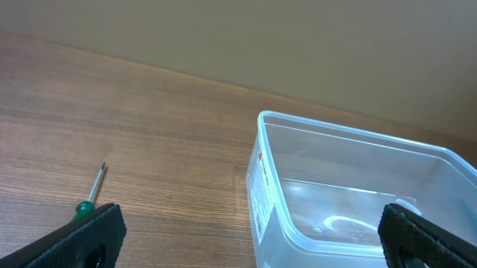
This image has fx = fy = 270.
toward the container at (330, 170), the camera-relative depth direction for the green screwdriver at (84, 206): farther
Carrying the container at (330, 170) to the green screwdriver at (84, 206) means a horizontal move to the left in the frame.
